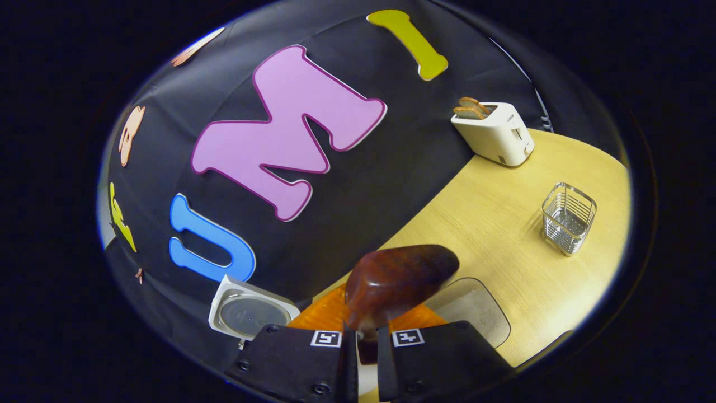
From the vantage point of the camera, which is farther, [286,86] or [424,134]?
[424,134]

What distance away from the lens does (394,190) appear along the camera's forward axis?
18.15 inches

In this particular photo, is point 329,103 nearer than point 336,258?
Yes

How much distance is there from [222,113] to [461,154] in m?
0.632

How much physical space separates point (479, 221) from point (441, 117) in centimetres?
32.1

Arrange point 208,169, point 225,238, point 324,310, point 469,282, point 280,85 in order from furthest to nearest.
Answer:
point 225,238 > point 469,282 > point 208,169 > point 280,85 > point 324,310

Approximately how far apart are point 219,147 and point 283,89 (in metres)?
0.174

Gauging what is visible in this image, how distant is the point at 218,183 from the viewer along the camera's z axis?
28.8cm

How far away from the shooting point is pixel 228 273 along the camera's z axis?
0.406 meters

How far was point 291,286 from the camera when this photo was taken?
0.532 meters

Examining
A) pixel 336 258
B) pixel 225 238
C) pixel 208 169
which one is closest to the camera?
pixel 208 169

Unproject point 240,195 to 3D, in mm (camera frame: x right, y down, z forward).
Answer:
(-249, -29, 320)

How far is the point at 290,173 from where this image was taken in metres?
0.336

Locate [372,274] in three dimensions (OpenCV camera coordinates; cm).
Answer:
(0.5, 2.6, 5.8)

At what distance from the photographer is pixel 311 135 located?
30.8cm

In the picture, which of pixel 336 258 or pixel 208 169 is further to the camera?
pixel 336 258

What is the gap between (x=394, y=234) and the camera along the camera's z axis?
0.557 m

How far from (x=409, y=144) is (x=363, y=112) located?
0.488 ft

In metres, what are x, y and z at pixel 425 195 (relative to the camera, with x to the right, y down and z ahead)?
(0.198, -0.039, 0.511)

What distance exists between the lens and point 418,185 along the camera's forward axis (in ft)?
1.574

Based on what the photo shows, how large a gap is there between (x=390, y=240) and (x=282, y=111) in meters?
0.522

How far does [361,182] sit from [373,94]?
228 mm

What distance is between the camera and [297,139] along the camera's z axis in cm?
30.3
